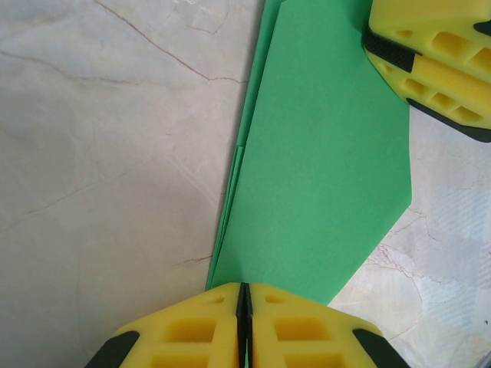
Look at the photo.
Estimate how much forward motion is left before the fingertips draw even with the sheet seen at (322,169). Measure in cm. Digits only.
3.5

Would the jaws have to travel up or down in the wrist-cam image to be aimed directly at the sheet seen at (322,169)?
up

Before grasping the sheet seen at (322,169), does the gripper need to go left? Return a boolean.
False

